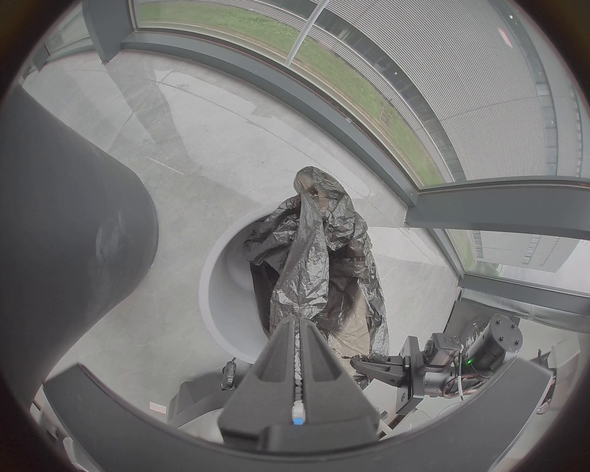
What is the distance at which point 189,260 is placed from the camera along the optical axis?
0.341 metres

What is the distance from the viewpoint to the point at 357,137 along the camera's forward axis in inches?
17.60

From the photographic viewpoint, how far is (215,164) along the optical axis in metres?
0.347

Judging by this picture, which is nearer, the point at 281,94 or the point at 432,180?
the point at 281,94

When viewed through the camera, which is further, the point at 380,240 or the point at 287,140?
the point at 380,240

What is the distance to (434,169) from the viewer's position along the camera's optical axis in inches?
17.87

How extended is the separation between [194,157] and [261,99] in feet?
0.828

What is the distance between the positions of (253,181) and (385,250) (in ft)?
1.811

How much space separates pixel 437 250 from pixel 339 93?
105.4cm

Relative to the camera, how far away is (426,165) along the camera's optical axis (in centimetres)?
46.2

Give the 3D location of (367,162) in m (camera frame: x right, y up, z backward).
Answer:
(0.256, 0.261, -0.504)

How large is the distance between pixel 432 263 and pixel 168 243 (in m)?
1.279

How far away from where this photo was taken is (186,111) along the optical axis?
0.298 m

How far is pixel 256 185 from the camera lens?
0.389 m

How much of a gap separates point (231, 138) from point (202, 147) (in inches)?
2.99

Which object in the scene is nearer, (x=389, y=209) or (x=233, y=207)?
(x=233, y=207)

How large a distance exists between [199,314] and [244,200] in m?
0.324

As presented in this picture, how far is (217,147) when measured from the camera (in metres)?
0.342

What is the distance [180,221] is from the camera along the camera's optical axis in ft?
1.075

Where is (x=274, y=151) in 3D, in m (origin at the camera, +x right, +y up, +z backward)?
(-0.056, 0.228, -0.396)

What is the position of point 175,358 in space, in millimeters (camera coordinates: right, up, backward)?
(-356, -362, -328)
